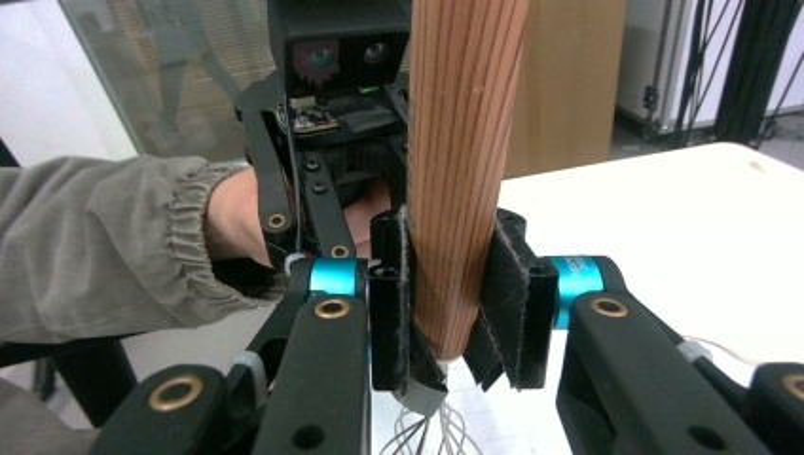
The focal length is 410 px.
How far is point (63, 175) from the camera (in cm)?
25.9
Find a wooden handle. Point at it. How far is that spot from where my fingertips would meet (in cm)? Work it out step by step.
Where the fingertips would meet: pixel (434, 251), depth ≈ 11.2 cm
Wooden handle: pixel (467, 33), depth ≈ 6.2 cm
Forward = object depth - fingertip depth = 6.2 - 11.2 = -5.0 cm
Right of the fingertips ≈ 0.1 cm
Down from the fingertips ≈ -3.6 cm
Straight-line distance = √(forward² + right² + down²) = √((-5.0)² + 0.1² + (-3.6)²) = 6.2 cm
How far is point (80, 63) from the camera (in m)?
2.100
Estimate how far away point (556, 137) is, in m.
1.830
